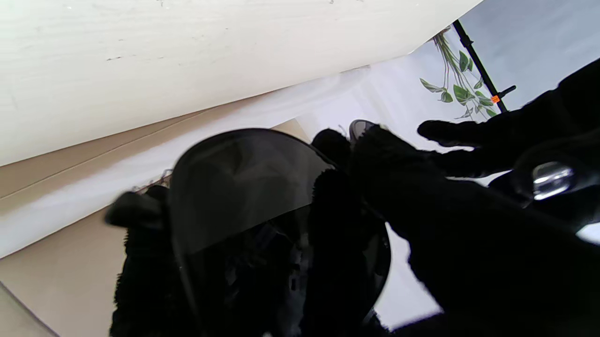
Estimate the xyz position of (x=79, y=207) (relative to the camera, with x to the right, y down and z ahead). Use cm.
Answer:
(-29.0, 5.4, 35.1)

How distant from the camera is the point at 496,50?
0.871 m

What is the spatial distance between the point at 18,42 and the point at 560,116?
1.250 feet

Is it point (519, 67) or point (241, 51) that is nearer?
point (241, 51)

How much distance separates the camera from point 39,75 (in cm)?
22.3

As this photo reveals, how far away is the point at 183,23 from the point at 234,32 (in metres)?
0.065

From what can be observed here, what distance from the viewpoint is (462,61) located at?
2.818 feet

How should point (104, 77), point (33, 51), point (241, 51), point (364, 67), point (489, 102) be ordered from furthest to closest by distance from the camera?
point (489, 102)
point (364, 67)
point (241, 51)
point (104, 77)
point (33, 51)

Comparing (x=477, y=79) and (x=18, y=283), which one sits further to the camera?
(x=477, y=79)

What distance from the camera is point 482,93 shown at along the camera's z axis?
0.839 m

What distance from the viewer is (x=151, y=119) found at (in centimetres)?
40.6

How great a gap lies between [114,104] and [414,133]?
66.1cm

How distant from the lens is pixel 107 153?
387 millimetres

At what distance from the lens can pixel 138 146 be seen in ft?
1.340

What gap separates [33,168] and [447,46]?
109.9 centimetres

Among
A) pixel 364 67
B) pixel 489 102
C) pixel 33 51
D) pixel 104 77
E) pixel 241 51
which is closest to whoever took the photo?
pixel 33 51

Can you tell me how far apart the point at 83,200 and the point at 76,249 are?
6.6 centimetres

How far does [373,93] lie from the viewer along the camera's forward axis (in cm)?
67.8

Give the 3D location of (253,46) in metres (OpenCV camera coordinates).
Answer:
(-0.049, -0.164, 0.343)

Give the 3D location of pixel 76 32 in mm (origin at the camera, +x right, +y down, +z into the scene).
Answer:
(-170, -109, 201)

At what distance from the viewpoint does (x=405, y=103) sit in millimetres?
707

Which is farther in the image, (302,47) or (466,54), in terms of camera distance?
(466,54)

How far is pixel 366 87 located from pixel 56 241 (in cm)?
68.8
